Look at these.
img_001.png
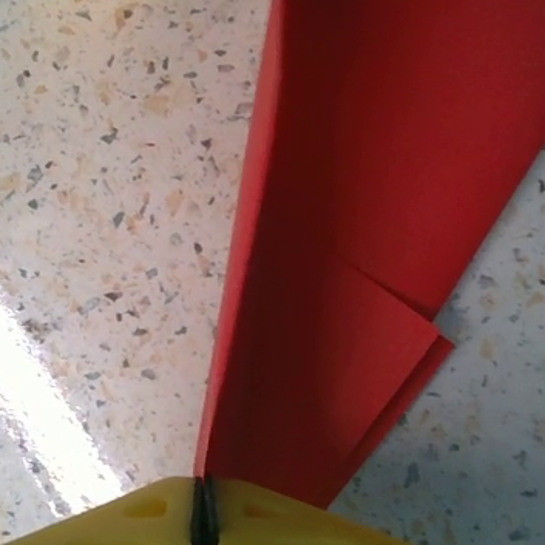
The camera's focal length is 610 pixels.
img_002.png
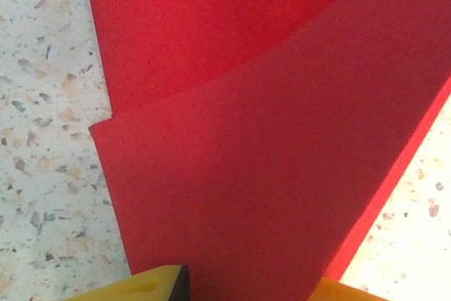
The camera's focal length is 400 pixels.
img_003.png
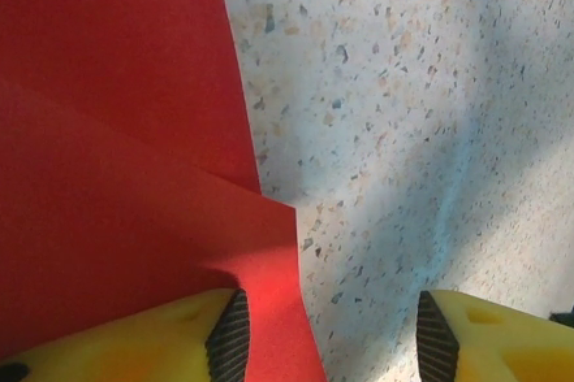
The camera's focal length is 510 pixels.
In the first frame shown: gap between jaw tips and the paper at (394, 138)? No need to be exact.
The gap between the jaw tips and the paper at (394, 138) is about 7 cm.

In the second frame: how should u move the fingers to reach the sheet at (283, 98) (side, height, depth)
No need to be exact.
The displacement from the fingertips to the sheet at (283, 98) in the end-effector frame is 1 cm right, 4 cm up and 1 cm forward.

